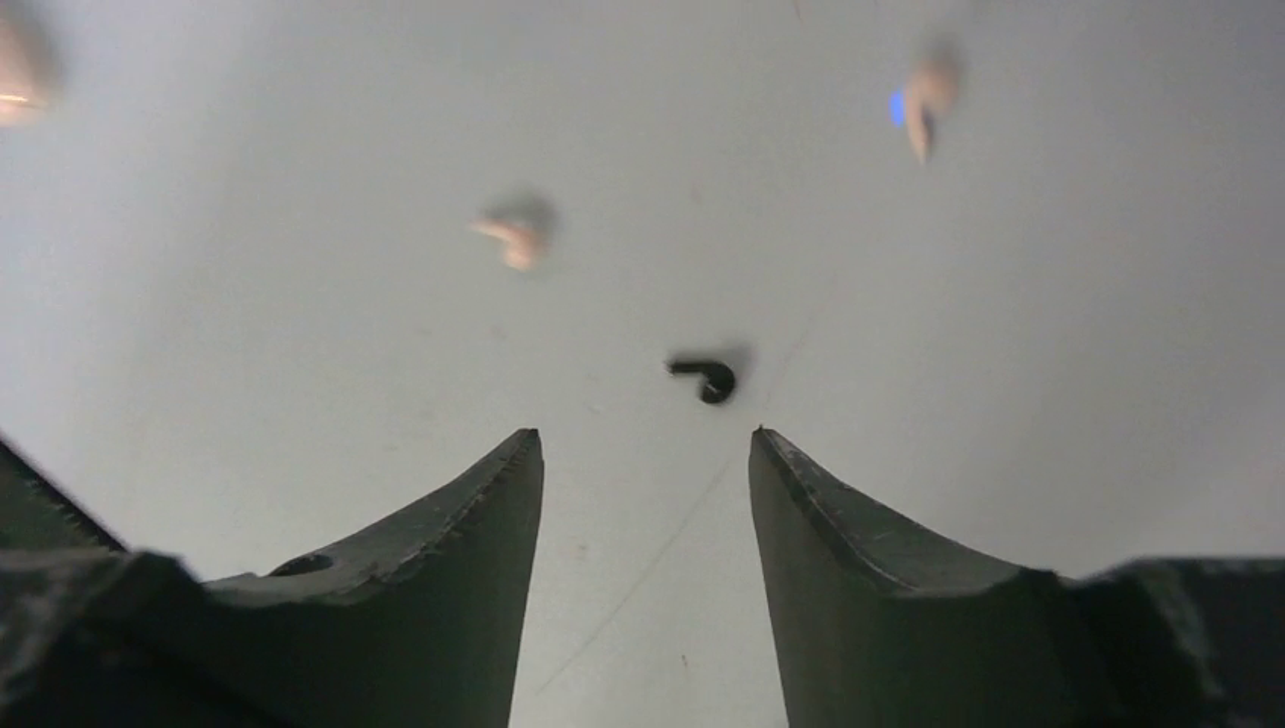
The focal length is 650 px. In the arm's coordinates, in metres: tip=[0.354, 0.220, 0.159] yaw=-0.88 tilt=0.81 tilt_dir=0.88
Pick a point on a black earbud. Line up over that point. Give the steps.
Black earbud: at (715, 372)
Where the gripper would land: (707, 379)
Error right in the picture ≈ 0.003 m
Error up in the picture ≈ 0.002 m
Picture right, in the arm's axes = (cos(yaw), sin(yaw)) = (cos(-0.88), sin(-0.88)) = (0.637, -0.771)
Picture up, in the arm's axes = (-sin(yaw), cos(yaw)) = (0.771, 0.637)
Move = error right × picture right + error up × picture up = 0.003 × (0.637, -0.771) + 0.002 × (0.771, 0.637) = (0.003, -0.001) m
Target = tip + move = (0.354, 0.220) + (0.003, -0.001) = (0.357, 0.219) m
Length of the move = √(0.003² + (-0.001)²) = 0.003 m
Lined up before moving (within 0.02 m)? 0.003 < 0.02, so yes
